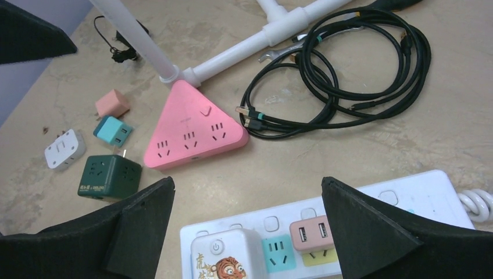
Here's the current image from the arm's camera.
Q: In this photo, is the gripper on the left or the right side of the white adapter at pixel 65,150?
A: right
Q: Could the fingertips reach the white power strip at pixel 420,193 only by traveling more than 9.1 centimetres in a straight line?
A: Yes
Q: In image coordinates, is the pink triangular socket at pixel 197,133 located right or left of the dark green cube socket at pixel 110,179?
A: right
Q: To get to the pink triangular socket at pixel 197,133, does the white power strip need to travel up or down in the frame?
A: up
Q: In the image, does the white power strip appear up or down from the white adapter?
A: down
